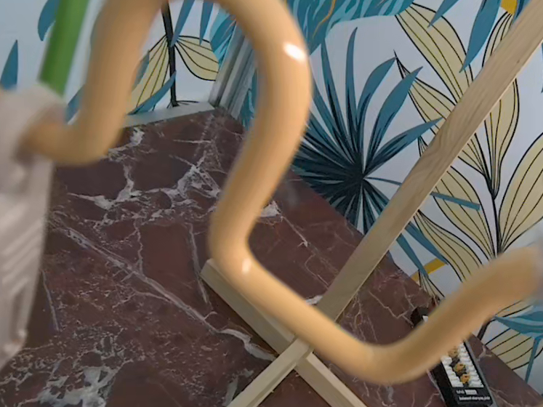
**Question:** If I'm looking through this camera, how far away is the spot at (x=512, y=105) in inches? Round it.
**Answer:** 25

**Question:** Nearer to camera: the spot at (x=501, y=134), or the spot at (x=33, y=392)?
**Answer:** spot at (x=33, y=392)

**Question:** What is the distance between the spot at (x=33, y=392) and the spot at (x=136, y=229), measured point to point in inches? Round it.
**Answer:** 8

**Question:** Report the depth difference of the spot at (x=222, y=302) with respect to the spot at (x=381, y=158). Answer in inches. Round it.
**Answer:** -8

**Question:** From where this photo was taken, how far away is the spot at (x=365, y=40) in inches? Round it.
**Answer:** 29

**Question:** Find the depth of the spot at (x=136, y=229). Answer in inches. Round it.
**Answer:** 23

